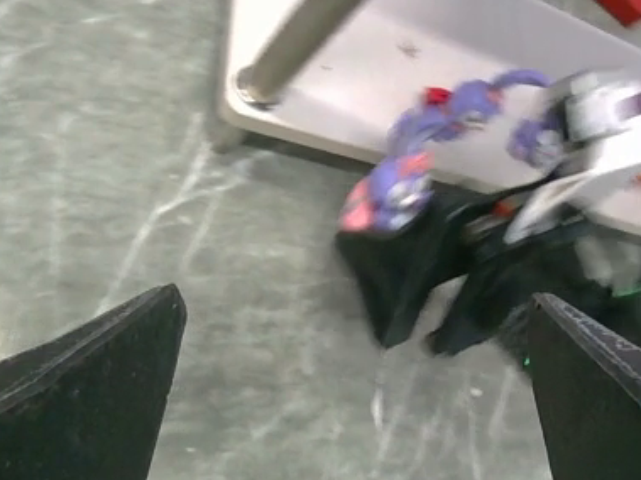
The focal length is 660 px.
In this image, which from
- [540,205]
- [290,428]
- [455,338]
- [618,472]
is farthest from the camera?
[290,428]

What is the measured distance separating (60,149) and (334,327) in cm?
20.2

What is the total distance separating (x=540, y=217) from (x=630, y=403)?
208 mm

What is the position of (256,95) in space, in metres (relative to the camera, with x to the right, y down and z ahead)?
(-0.036, -0.084, 0.386)

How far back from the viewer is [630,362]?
0.097 meters

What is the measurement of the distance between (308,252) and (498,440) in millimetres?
199

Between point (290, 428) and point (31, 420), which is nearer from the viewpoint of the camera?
point (31, 420)

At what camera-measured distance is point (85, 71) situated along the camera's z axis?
420 millimetres

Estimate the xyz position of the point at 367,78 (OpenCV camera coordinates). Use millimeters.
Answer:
(32, -108, 440)

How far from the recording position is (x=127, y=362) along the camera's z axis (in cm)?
12.4

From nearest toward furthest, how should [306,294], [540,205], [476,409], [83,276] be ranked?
[540,205]
[83,276]
[306,294]
[476,409]

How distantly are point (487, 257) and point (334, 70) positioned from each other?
0.198 m

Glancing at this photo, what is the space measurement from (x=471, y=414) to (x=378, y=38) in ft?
0.912

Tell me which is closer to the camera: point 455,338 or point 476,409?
point 455,338

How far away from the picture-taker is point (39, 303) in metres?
0.369

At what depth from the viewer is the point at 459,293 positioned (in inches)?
12.10

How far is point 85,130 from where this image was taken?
40.9 cm

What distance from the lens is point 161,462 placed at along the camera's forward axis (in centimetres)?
37.2

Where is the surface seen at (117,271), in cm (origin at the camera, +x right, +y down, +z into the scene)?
(-11.6, 1.8, 39.3)

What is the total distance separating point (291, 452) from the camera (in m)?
0.408

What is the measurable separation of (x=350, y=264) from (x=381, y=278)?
3.4 centimetres

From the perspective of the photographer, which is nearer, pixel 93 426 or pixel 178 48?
pixel 93 426

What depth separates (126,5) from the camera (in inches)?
17.60
